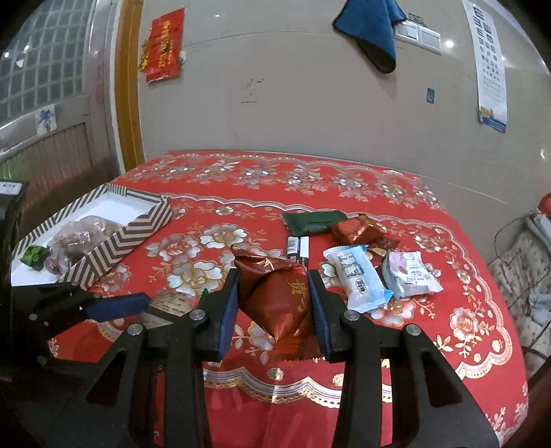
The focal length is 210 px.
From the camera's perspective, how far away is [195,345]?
6.4 cm

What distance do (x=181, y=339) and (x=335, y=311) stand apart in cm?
6.3

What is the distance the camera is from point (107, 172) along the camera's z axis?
1.973ft

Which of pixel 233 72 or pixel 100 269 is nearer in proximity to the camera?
pixel 100 269

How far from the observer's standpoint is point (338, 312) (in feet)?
0.273

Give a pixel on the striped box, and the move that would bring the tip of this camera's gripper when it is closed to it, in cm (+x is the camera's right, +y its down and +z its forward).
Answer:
(103, 255), offset (-19.6, -0.2, 5.7)

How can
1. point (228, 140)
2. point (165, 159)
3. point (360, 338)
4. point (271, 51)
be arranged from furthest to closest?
point (228, 140)
point (165, 159)
point (271, 51)
point (360, 338)

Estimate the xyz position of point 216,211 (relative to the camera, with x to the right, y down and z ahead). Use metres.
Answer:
(-0.086, -0.022, 0.321)

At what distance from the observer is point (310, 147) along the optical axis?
600mm

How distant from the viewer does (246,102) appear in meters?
0.564

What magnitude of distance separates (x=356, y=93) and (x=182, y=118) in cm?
57.0

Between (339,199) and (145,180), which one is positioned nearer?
(339,199)

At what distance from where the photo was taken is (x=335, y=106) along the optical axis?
51.9cm

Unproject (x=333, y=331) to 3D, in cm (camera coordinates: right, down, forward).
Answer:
(2.4, 4.1, 7.2)

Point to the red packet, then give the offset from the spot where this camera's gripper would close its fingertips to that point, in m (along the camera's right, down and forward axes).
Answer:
(276, 296), offset (0.001, 0.000, -0.026)

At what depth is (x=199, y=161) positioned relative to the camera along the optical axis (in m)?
0.538

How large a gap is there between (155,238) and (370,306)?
26.6 cm

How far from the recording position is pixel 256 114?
0.579m

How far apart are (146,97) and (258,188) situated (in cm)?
64.9
